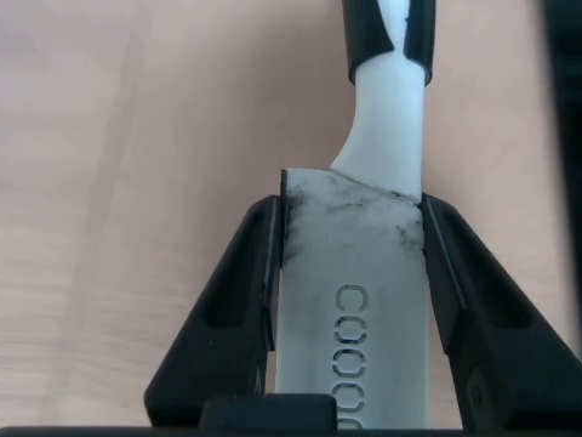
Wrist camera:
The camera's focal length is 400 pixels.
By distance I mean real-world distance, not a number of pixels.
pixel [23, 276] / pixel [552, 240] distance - 23.2 centimeters
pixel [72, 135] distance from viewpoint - 20.5 centimeters
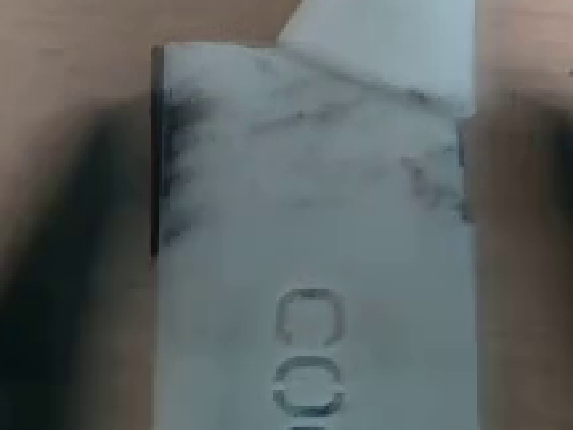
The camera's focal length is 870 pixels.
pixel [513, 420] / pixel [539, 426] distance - 0.4 centimeters
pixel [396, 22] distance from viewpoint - 11.3 centimeters
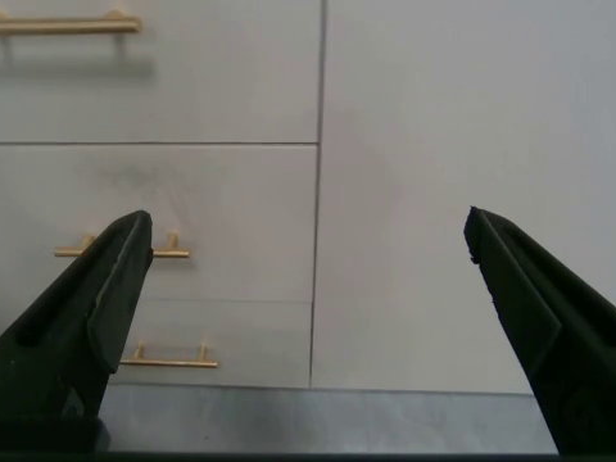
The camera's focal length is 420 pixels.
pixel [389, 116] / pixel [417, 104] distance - 2.3 centimeters
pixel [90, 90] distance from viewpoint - 32.3 centimeters
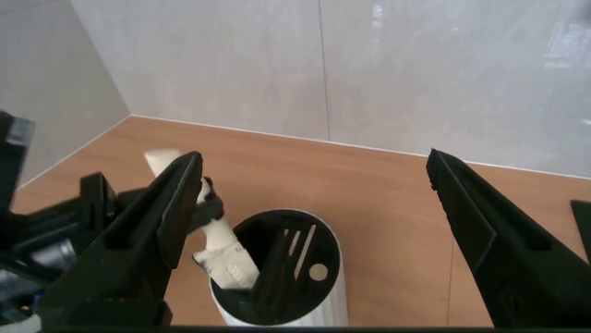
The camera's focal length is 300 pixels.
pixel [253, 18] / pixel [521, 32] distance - 51.9 centimeters
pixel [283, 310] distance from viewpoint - 29.3 centimeters
